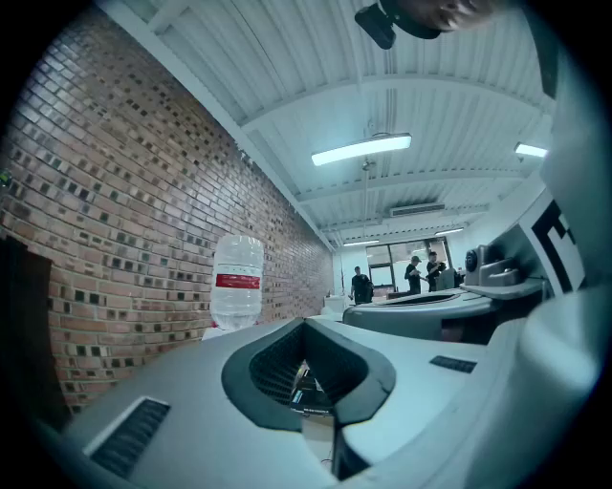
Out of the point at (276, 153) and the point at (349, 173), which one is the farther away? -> the point at (349, 173)
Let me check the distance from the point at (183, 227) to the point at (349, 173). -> 2.38 meters
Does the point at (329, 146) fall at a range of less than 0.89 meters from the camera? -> nope
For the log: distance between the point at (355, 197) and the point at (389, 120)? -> 1.63 meters
